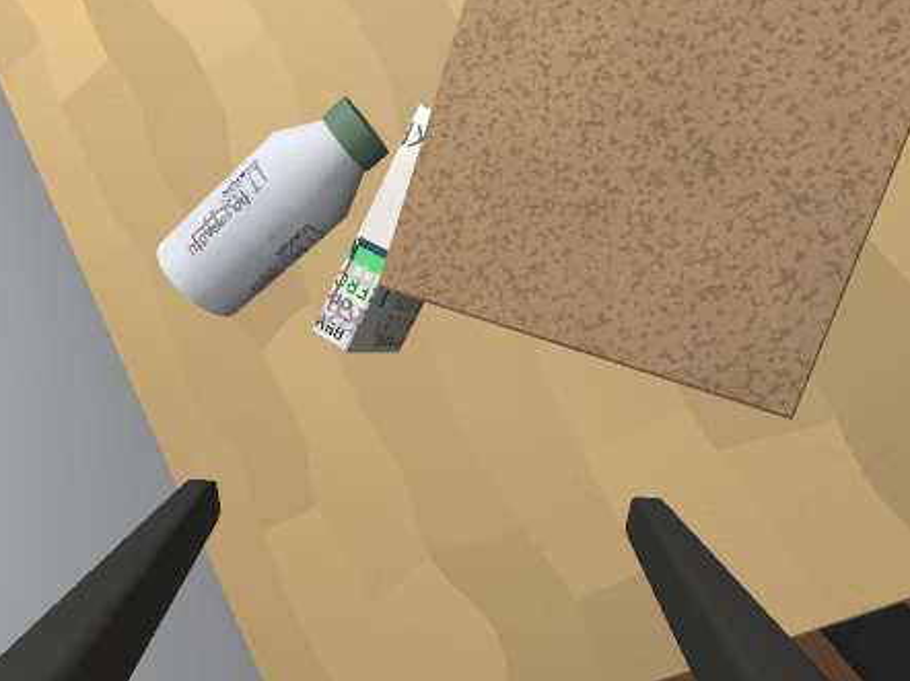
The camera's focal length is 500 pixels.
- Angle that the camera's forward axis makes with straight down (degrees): 14
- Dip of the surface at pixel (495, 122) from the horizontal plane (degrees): 0
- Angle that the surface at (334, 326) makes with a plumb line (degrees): 90
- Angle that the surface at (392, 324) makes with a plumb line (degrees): 0
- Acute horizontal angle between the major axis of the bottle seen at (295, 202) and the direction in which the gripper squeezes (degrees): 37
